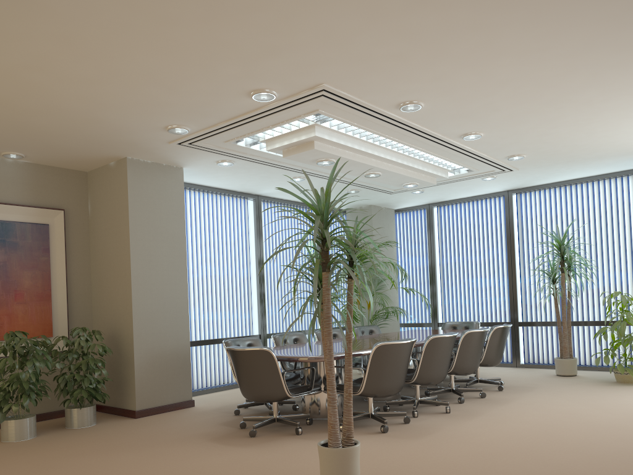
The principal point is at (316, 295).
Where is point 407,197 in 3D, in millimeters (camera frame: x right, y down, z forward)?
(1609, -1727, 9621)

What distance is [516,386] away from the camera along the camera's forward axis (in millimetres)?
7413

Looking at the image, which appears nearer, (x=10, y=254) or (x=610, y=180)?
(x=10, y=254)

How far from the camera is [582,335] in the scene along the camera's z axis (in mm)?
8722

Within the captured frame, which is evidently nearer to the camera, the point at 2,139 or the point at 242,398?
the point at 2,139

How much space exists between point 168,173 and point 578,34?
473 centimetres

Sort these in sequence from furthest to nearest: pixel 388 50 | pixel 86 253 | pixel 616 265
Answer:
pixel 616 265 > pixel 86 253 > pixel 388 50

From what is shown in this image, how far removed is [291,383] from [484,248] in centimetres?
522

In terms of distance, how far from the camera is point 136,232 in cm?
641

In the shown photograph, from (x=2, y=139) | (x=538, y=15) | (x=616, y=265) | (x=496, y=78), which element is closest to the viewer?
(x=538, y=15)

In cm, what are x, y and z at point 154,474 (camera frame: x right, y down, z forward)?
(-122, 135, 410)

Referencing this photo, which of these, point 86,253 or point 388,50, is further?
point 86,253

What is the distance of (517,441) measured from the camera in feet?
15.1

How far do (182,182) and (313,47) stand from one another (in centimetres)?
353

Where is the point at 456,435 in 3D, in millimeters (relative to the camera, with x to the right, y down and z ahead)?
(1254, 1255, 4883)

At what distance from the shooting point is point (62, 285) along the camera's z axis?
660 centimetres

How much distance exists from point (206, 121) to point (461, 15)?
8.79 feet

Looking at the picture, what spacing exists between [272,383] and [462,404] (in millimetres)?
2479

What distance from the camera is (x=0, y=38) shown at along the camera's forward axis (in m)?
3.54

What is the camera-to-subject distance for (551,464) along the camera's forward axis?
395cm

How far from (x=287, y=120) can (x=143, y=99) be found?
1.38m

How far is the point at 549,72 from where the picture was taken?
445cm

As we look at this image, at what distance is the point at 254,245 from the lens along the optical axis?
8829 mm
